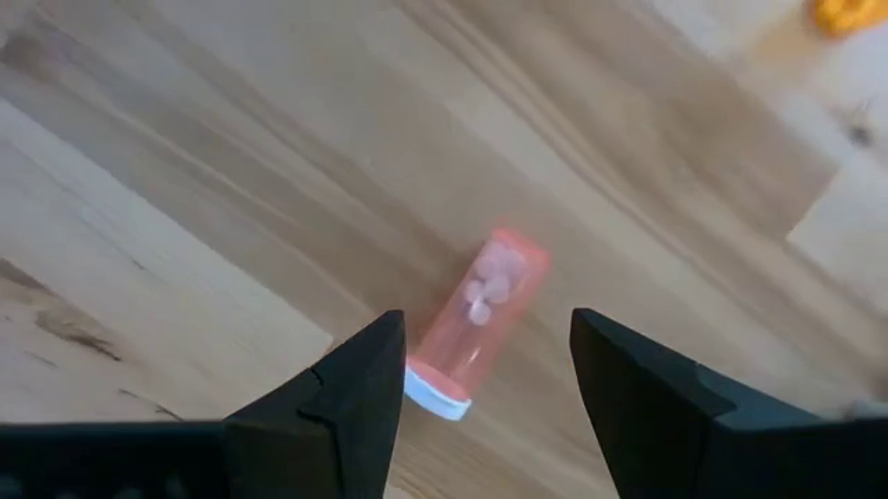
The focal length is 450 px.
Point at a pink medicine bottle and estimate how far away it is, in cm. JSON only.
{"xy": [451, 359], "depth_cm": 16.5}
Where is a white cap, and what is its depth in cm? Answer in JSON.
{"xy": [426, 397], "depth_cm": 15.1}
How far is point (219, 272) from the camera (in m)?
0.16
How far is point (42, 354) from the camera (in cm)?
15.5
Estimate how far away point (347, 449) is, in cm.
6.4
